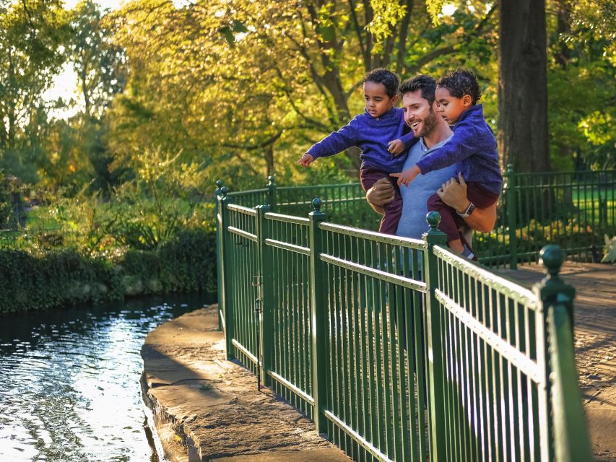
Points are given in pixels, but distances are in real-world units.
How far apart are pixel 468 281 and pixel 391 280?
3.56 ft

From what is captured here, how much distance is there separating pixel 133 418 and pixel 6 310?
7.62 meters

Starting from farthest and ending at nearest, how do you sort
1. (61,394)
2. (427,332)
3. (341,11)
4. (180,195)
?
(341,11), (180,195), (61,394), (427,332)

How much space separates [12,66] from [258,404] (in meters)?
29.9

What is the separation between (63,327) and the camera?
12478 millimetres

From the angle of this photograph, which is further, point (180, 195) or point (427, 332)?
point (180, 195)

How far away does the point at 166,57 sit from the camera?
2489 centimetres

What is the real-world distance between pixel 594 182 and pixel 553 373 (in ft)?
38.8

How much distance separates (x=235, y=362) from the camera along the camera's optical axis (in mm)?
7795

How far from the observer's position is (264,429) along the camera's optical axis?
18.6 ft

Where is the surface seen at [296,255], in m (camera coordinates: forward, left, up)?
(5.74, 0.07, -0.16)

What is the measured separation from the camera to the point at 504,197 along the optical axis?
43.4 ft

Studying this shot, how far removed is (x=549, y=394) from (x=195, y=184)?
633 inches

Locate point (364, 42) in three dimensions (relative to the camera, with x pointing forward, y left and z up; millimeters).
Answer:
(24980, -1568, 5257)

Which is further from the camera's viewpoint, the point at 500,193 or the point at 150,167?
the point at 150,167

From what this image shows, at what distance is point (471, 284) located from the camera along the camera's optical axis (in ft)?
10.1

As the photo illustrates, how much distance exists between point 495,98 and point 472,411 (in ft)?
82.2

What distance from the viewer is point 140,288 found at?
1557 centimetres

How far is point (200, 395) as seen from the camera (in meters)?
6.63

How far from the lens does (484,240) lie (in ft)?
43.4

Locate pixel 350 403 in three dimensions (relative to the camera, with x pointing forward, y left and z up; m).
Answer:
(4.92, -0.23, -0.95)

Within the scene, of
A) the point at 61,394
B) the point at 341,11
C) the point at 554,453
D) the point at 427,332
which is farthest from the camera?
the point at 341,11

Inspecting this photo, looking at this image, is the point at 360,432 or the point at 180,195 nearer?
the point at 360,432
